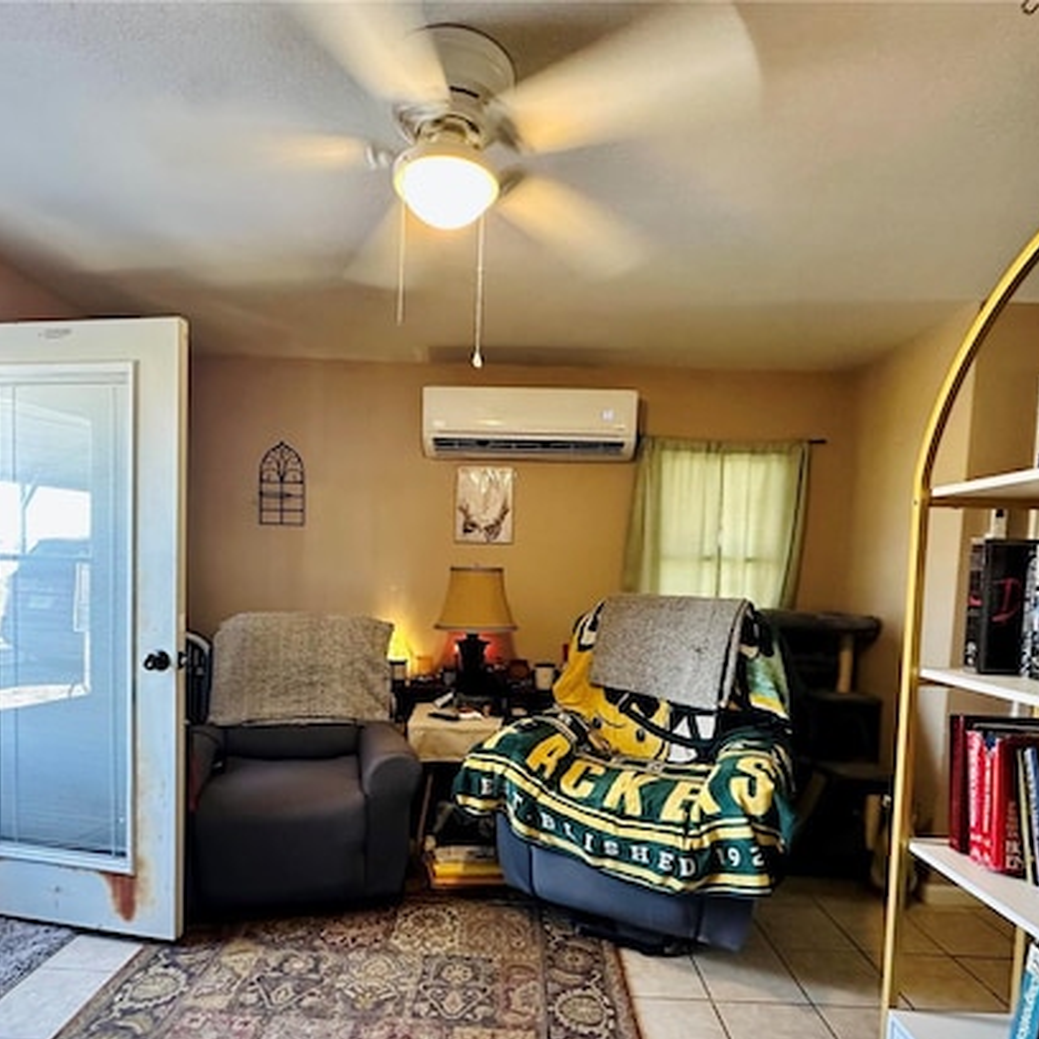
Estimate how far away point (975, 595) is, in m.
1.302
